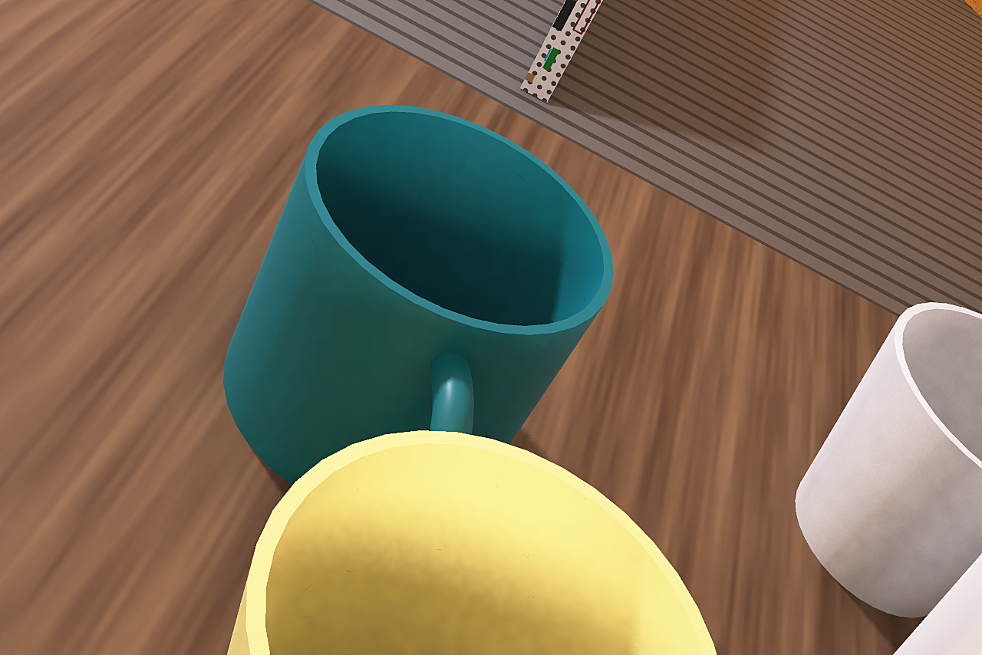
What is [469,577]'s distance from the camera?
242 mm

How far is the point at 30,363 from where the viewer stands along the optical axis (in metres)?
0.323

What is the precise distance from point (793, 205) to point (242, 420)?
7.158 feet

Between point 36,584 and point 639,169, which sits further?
point 639,169

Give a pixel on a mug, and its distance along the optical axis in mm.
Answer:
[443,243], 376 mm

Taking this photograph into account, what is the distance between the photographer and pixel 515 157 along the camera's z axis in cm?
35.1

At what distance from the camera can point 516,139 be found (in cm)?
51.2

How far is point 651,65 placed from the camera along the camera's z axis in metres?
2.572

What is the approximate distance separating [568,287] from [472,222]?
0.042 metres

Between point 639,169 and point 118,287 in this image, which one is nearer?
point 118,287

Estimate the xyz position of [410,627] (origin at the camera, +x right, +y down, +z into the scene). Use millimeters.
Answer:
(-17, 64, 251)

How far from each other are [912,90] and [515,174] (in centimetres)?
305.5

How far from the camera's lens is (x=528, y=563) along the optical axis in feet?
0.776

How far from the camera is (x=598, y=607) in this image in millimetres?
231

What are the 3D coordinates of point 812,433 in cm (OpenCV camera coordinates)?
(12.3, 4.1, 45.2)

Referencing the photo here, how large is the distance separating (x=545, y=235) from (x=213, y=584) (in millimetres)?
139

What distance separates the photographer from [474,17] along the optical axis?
7.818 feet
